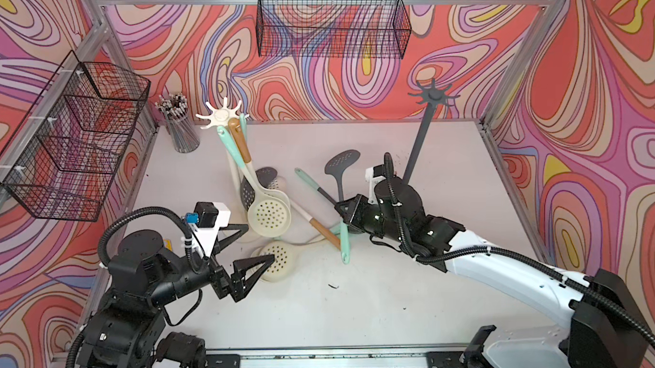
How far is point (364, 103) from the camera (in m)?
1.215
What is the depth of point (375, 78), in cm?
114.0
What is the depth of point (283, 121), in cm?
126.4
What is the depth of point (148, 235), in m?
0.487
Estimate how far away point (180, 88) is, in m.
1.148
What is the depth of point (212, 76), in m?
1.121
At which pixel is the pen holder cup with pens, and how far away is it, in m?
(172, 108), 1.012 m
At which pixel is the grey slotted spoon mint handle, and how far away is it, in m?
(304, 176), 1.075 m
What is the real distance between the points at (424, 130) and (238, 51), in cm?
59.7
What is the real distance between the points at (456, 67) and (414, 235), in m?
0.700
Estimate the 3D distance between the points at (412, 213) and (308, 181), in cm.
48.2
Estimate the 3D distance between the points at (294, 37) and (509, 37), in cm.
62.4
